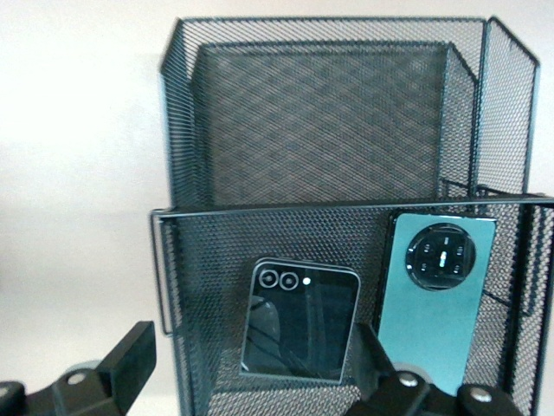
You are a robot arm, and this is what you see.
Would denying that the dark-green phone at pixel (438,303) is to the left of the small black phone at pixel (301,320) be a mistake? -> no
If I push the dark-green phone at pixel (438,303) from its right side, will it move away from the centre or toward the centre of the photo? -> toward the centre
